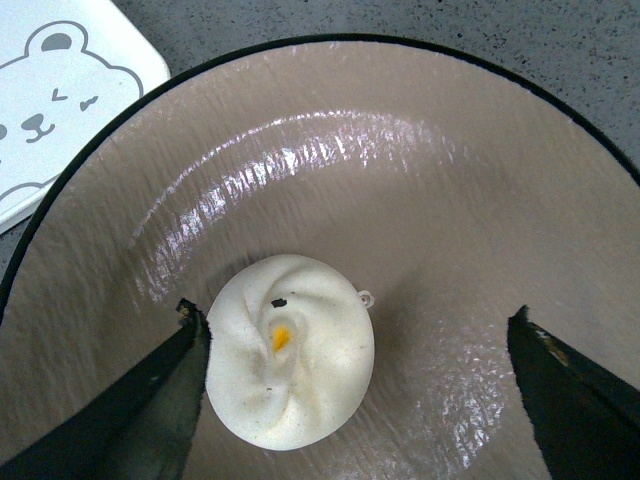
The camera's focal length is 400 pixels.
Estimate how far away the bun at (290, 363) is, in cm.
12.3
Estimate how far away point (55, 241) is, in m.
0.129
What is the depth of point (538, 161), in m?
0.144
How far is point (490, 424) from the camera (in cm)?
13.2
